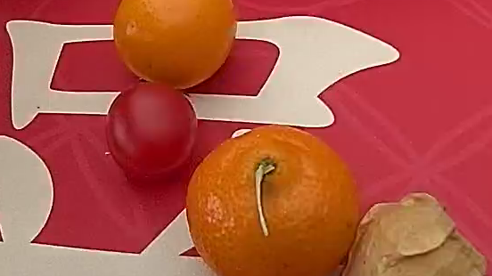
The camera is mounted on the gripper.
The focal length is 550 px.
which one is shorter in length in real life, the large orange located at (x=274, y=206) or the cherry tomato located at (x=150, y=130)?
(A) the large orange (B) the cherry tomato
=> (B)
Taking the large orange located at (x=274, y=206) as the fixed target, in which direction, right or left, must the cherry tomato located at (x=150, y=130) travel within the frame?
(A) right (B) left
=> (A)
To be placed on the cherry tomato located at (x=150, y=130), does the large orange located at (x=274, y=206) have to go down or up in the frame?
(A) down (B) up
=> (B)
